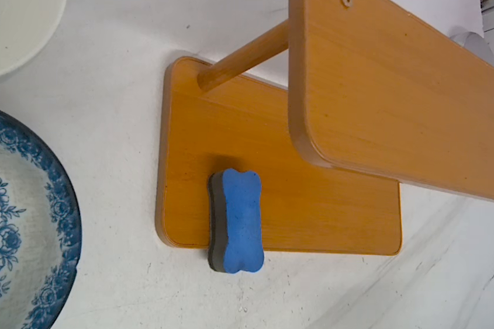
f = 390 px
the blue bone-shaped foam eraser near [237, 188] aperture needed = 1.4 in.
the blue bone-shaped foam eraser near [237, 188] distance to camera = 11.2 in.
